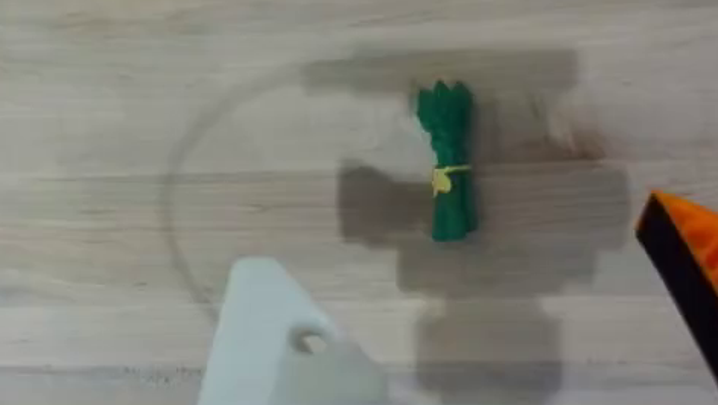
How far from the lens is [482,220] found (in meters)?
0.369

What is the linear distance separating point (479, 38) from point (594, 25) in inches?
2.93

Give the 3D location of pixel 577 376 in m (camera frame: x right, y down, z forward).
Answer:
(0.147, 0.117, 0.363)

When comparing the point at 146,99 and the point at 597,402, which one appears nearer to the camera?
the point at 597,402

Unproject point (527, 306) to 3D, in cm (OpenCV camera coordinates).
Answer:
(11.3, 7.0, 36.6)

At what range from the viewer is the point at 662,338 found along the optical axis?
358 millimetres

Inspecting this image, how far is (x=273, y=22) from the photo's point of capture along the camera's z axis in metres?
0.384

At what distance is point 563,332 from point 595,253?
0.057 m

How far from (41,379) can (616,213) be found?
417 millimetres

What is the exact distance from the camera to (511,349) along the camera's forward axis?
0.367 m

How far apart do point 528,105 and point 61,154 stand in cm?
32.6

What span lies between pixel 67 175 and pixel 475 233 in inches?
11.35

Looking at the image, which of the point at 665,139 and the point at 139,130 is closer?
the point at 665,139

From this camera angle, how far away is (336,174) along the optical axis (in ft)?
1.243

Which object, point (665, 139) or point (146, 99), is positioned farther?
point (146, 99)

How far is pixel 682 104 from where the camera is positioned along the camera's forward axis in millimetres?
354

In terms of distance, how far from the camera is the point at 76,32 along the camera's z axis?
39.9 cm

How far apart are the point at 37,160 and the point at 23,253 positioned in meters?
0.067

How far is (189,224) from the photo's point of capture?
1.280ft

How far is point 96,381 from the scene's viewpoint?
1.303 ft

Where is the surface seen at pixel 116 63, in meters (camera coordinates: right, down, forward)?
(-0.169, -0.097, 0.396)
